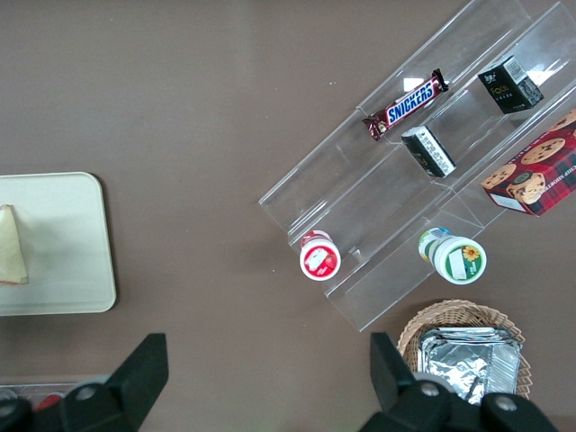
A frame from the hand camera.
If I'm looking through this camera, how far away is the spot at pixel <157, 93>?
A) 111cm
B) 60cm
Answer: B
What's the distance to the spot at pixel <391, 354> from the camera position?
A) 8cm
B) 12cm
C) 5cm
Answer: B
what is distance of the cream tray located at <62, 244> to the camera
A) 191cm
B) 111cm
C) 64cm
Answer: C
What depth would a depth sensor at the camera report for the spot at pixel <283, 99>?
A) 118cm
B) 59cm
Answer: B
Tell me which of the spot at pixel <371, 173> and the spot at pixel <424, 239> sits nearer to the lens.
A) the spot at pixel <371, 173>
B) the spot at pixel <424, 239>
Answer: B
